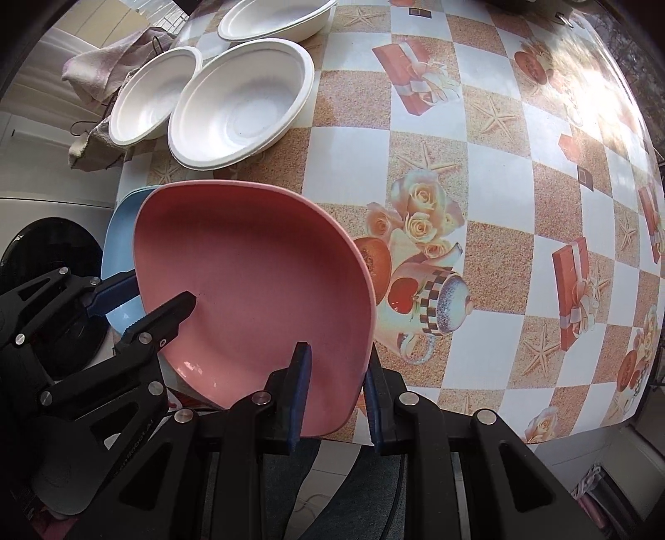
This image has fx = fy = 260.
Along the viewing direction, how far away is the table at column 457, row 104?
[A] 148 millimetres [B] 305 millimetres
A
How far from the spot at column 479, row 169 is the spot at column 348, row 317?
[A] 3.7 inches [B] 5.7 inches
B
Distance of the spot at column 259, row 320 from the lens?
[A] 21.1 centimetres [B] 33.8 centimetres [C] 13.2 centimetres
C
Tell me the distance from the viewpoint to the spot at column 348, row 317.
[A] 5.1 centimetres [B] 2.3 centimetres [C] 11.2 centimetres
C
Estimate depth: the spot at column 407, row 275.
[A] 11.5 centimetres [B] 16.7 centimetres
B
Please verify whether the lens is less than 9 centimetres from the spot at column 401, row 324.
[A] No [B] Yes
A
